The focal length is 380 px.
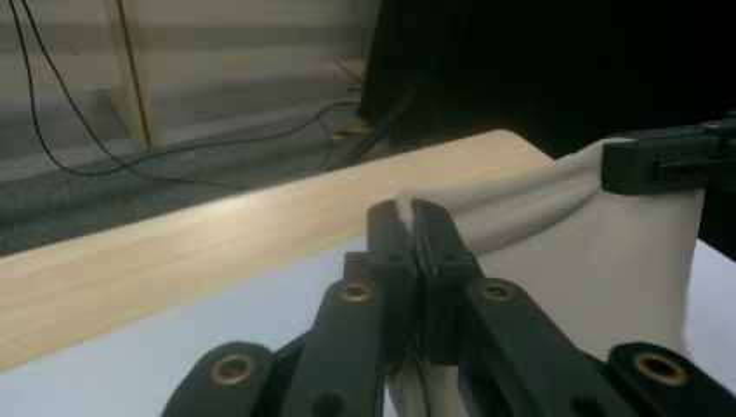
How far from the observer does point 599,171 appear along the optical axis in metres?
0.184

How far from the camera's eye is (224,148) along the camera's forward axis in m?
1.448

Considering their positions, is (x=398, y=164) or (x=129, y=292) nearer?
(x=129, y=292)

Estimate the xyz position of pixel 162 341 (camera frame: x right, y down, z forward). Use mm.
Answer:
(-120, 77, 218)

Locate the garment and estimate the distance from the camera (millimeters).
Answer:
(540, 261), 186 millimeters

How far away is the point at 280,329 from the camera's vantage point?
240 mm

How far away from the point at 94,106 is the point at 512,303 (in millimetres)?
1805

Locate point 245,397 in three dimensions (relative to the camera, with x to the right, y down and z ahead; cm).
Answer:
(-1.7, 2.6, 5.1)

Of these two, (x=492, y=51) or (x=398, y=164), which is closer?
(x=398, y=164)

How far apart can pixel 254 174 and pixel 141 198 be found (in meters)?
0.370

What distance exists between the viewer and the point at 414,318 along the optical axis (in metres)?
0.085

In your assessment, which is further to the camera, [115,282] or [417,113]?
[417,113]

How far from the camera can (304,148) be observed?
156.7 cm

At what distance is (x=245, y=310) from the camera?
9.63 inches

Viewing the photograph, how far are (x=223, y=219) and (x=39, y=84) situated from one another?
111.1cm

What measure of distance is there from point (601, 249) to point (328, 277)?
174 millimetres

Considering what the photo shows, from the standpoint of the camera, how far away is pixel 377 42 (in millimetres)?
1441

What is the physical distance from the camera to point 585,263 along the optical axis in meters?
0.186
